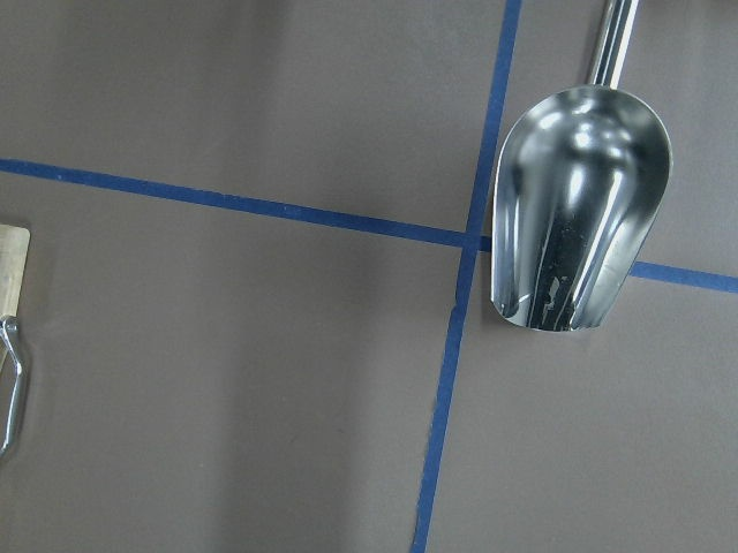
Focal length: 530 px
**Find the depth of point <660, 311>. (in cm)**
34

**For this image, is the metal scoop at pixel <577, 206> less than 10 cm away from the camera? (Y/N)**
N

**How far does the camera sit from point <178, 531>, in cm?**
36

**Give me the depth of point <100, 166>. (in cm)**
37

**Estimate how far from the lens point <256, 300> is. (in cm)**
36

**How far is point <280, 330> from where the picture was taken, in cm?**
36

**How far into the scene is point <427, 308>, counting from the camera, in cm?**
35

